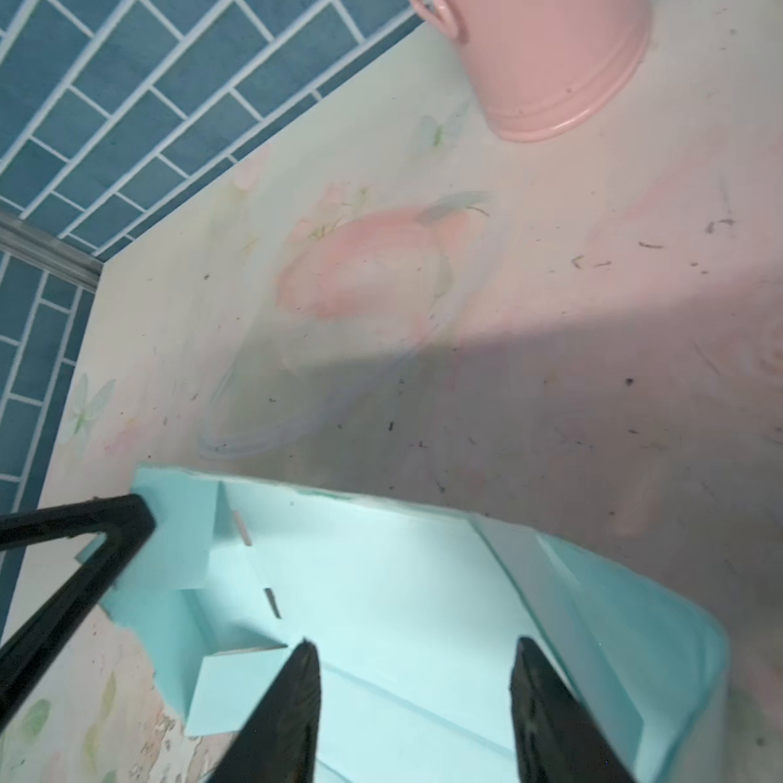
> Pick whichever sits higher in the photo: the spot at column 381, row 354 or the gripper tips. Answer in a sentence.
In the photo, the spot at column 381, row 354 appears higher than the gripper tips.
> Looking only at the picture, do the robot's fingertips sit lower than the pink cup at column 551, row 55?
Yes.
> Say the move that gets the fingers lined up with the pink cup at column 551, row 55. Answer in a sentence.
Move 7.1 cm right and 13.3 cm up.
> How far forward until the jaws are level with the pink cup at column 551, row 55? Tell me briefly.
Close to 19.4 cm.
